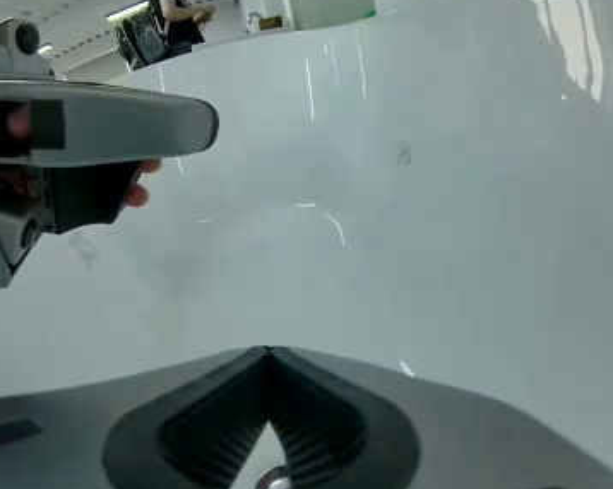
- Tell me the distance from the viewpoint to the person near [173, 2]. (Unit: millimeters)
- That's 906 mm.
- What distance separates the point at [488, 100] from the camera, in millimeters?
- Roughly 189 mm from the viewpoint.
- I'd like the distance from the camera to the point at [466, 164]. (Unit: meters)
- I'd estimate 0.236 m.
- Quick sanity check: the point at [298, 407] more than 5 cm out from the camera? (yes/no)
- Yes
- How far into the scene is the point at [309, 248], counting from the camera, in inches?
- Looks like 22.7 in.
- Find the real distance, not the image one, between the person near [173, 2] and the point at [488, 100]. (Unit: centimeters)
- Close to 158.7 cm.
